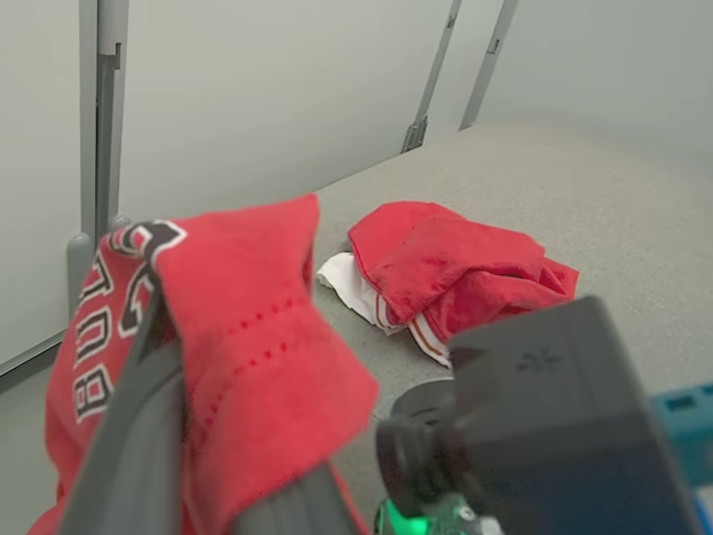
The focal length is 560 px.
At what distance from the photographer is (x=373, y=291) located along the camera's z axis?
54.3 cm

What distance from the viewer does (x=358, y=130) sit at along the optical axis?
1353 mm

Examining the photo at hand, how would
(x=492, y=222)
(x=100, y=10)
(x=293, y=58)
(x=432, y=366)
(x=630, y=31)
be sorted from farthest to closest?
(x=630, y=31) > (x=293, y=58) > (x=492, y=222) > (x=100, y=10) > (x=432, y=366)

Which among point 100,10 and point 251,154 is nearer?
point 100,10

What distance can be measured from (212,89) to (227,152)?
0.139m

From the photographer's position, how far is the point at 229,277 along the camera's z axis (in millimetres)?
77

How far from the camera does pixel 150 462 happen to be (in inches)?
2.40

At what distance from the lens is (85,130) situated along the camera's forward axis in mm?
655

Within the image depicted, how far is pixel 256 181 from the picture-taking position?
107.5 centimetres

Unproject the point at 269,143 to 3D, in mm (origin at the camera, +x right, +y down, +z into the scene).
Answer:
(-163, -237, 1056)

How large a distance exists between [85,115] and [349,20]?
0.623 metres

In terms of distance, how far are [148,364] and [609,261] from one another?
27.97 inches

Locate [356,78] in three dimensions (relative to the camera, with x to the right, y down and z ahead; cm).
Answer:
(0.1, -41.0, 122.6)

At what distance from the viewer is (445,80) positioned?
62.46 inches

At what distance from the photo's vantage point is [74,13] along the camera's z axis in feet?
1.863

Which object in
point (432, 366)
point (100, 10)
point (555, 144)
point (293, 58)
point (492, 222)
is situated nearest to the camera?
point (432, 366)

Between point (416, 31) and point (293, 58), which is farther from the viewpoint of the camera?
point (416, 31)

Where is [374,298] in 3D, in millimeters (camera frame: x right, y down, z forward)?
(15, 28, 540)

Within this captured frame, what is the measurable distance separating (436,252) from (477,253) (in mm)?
31

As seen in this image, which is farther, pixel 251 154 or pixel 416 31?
pixel 416 31

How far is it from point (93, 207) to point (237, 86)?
12.66 inches

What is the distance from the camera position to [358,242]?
57.7 cm

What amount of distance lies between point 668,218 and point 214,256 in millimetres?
945
